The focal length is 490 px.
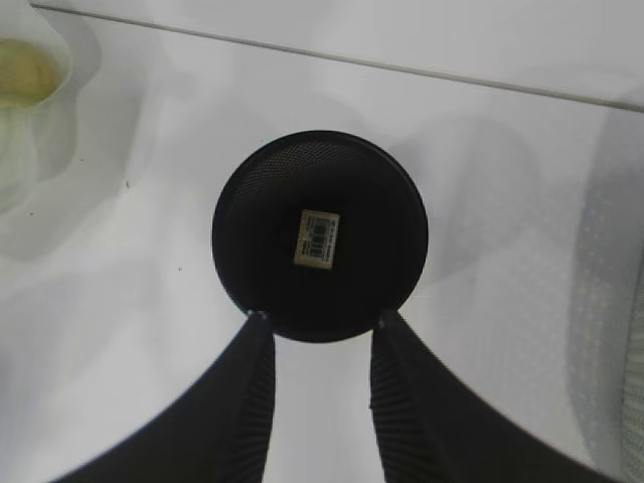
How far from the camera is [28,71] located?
0.830ft

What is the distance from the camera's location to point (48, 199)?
30.8 centimetres

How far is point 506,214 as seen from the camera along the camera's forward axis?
28.6cm

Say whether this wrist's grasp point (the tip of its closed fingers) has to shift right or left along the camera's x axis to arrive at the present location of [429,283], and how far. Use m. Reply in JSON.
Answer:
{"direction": "right", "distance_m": 0.061}

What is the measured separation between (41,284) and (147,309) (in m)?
0.07

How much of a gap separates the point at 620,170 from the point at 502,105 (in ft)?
0.25

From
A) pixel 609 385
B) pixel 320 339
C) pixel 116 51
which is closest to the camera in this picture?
pixel 320 339

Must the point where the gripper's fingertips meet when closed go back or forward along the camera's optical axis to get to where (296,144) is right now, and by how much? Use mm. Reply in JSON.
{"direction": "forward", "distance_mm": 80}

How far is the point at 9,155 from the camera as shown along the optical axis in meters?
0.31

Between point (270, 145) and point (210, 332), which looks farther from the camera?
point (210, 332)

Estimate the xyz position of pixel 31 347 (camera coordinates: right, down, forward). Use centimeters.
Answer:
(-17.1, 7.3, 29.2)

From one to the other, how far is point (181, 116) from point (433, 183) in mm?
162

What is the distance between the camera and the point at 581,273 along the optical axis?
27.7 cm

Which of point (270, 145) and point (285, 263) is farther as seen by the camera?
point (285, 263)

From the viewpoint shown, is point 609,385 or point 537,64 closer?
point 609,385

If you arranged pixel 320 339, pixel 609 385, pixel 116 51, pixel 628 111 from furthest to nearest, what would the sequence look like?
1. pixel 116 51
2. pixel 628 111
3. pixel 609 385
4. pixel 320 339

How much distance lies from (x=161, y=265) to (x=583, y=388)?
0.804 feet

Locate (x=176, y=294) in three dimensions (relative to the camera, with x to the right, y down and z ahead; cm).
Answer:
(-8.7, 4.2, 29.2)

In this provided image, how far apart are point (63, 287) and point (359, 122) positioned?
0.20 m

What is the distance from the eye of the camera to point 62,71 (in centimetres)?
27.2

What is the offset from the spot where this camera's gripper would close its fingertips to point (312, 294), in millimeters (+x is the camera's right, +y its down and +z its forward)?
(-5, 14, 151)

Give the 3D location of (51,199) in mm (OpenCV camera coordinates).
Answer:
(-169, -14, 308)

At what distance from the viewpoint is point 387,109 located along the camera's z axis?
30.5 cm

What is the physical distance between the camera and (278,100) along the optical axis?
31.1 centimetres

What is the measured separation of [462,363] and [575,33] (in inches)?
8.33

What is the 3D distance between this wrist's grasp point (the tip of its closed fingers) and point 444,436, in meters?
0.06

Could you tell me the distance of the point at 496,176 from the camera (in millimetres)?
291
